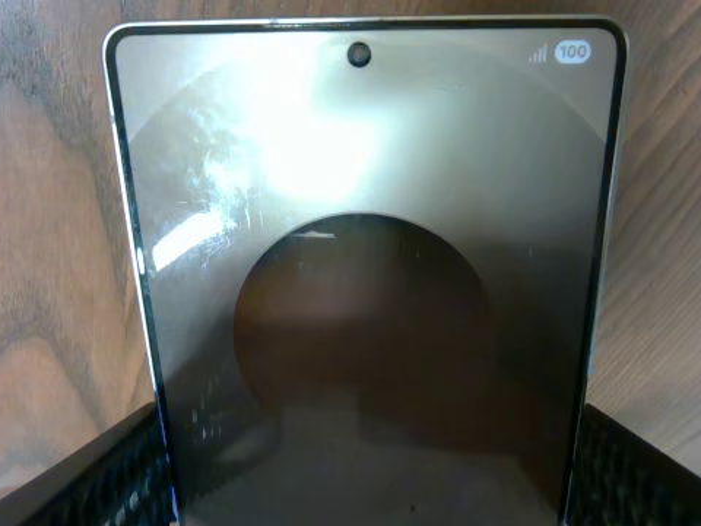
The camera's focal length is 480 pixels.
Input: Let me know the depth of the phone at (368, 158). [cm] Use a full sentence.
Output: The phone at (368, 158) appears at a camera distance of 7.5 cm.
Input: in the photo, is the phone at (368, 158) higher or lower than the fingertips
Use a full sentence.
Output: The phone at (368, 158) is higher in the photo.
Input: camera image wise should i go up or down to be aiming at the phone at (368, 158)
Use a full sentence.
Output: In this camera frame, the fingers aim at the phone at (368, 158) once they move up.
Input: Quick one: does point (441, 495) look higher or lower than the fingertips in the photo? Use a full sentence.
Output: Point (441, 495) is lower in the photo.
